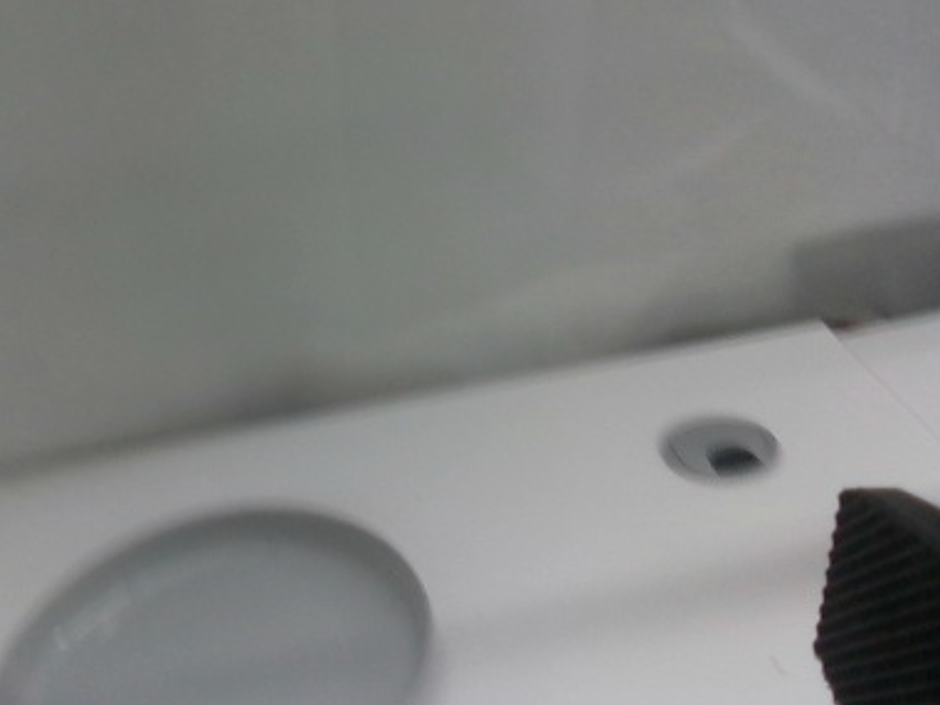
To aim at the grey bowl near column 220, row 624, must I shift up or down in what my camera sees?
It has to go down to point at the grey bowl near column 220, row 624.

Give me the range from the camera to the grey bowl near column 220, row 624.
Maybe 49.3 cm.

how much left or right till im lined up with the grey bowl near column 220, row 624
Should be 5.6 cm left.

